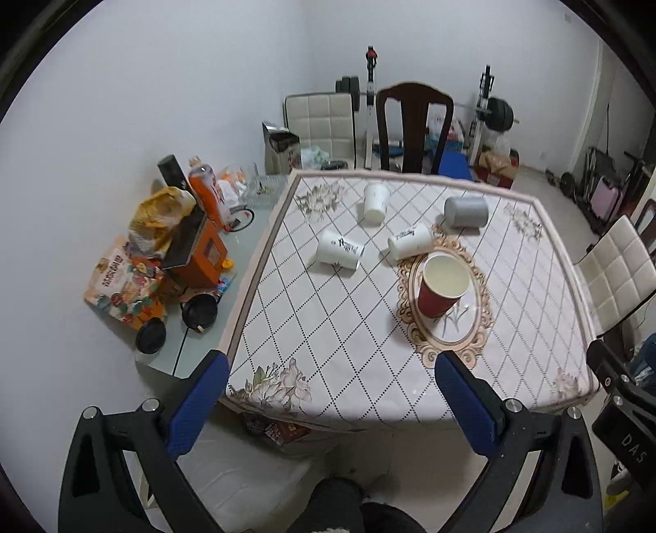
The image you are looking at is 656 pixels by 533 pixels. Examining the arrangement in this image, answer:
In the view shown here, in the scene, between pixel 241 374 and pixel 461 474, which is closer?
pixel 241 374

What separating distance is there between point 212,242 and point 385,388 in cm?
46.6

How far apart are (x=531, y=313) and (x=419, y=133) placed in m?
1.069

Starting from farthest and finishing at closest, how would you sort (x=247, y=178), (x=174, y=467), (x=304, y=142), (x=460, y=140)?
(x=460, y=140)
(x=304, y=142)
(x=247, y=178)
(x=174, y=467)

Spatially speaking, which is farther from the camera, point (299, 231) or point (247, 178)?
point (247, 178)

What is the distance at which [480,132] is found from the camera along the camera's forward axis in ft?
5.442

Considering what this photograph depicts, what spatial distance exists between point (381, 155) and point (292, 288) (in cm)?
104.3

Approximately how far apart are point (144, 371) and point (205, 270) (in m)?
0.336

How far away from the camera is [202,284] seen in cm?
52.8

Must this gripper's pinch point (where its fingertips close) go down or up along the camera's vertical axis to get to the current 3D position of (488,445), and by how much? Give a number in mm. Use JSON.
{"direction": "down", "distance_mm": 21}

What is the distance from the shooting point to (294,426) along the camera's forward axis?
0.602 m

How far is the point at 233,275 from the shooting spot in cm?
55.6

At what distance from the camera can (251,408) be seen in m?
0.414

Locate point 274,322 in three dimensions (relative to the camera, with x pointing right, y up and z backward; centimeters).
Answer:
(-10.7, -8.6, -47.8)

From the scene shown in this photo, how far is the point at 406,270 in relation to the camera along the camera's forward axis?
523 millimetres

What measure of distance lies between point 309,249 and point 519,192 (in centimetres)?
234.7

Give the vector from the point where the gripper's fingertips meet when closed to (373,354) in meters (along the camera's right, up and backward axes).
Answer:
(0.076, -0.100, -0.295)

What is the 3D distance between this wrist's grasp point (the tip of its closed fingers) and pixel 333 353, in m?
0.318

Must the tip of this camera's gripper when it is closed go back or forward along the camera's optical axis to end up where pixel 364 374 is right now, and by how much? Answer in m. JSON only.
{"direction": "forward", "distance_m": 0.275}

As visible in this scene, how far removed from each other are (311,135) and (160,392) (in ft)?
4.698

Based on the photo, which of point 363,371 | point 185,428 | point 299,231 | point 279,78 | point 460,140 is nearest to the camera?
point 185,428

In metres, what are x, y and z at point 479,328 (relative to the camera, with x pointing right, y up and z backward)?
(0.296, -0.100, -0.429)

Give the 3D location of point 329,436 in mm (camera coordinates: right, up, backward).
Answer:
(0, -432, -590)

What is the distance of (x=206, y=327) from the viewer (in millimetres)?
477

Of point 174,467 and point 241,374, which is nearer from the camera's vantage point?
point 174,467

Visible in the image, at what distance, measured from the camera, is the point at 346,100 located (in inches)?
44.56

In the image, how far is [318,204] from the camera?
67.1cm
